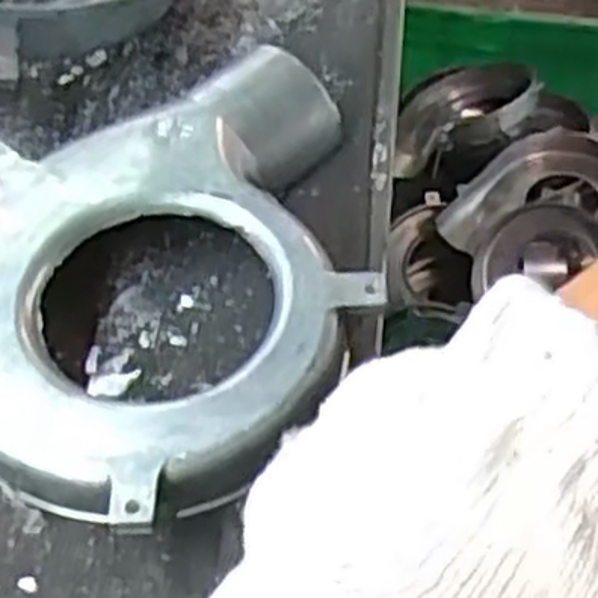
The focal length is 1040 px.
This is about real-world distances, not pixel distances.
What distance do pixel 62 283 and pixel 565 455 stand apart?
24.9 cm

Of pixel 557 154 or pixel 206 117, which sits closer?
pixel 206 117

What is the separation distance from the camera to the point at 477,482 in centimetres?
19.4

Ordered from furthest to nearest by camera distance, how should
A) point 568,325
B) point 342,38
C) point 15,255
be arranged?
point 342,38
point 15,255
point 568,325

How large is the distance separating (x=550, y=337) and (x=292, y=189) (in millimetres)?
229

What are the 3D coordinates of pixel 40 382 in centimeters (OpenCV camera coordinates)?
(-8.4, 2.7, 34.0)

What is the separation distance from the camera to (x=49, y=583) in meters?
0.329

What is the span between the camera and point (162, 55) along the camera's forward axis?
0.472 metres

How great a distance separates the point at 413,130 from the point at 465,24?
12.7cm

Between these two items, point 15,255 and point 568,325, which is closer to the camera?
point 568,325

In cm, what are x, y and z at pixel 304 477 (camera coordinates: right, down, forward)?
(0.1, 3.9, 22.2)

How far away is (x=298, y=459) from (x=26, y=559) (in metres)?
0.144

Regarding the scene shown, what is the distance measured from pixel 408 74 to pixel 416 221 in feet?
0.591

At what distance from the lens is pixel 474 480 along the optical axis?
0.637ft

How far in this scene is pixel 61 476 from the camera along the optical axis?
324mm

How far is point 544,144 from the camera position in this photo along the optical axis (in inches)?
43.67

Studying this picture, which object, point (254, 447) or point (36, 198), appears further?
point (36, 198)

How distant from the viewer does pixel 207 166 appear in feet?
1.274

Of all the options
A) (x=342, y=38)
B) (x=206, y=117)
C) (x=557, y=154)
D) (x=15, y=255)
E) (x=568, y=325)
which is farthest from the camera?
(x=557, y=154)

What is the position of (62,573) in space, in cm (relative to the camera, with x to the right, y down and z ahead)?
(-7.5, 8.7, 33.1)

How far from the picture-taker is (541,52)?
117.3cm

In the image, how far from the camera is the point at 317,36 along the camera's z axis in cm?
47.5

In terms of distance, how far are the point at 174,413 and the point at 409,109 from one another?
918 mm
